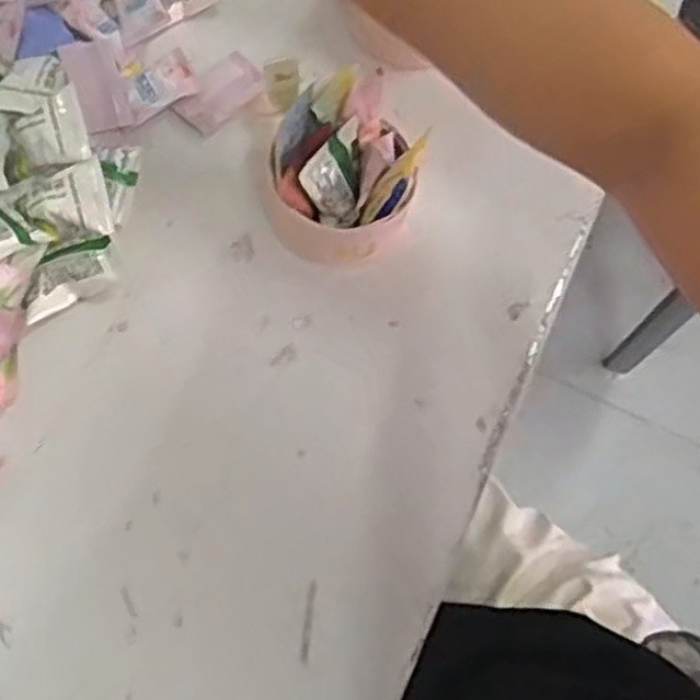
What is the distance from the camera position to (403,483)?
1.463ft

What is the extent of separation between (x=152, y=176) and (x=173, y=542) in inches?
8.53

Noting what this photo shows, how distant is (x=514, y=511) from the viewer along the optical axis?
64.1 centimetres

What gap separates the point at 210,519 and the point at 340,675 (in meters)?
0.096

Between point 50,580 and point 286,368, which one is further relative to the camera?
point 286,368

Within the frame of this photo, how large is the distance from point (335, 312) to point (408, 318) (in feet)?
0.135

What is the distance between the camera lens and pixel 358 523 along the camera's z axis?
43.4 cm

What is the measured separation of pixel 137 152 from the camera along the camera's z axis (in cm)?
47.0

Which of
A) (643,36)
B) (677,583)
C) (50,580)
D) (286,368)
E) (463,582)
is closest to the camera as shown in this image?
(643,36)

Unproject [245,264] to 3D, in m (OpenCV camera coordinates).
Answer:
(-0.062, -0.050, 0.480)

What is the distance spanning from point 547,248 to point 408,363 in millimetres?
113

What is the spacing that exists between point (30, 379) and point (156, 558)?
0.120 m

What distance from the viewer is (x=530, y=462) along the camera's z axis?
132.9cm

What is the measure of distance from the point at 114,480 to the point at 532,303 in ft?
0.841

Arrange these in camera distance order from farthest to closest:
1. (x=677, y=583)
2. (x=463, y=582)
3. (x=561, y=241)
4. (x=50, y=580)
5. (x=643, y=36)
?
1. (x=677, y=583)
2. (x=463, y=582)
3. (x=561, y=241)
4. (x=50, y=580)
5. (x=643, y=36)

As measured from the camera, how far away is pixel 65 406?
435mm

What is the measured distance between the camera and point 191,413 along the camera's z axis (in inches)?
17.44

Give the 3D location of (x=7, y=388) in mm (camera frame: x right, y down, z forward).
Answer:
(-186, 21, 427)

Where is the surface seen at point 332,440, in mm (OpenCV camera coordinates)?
(-11, 48, 448)

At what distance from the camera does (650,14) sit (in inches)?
14.15

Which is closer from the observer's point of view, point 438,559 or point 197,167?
point 438,559

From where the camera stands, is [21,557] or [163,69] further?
[163,69]

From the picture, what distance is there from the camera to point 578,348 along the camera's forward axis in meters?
1.333
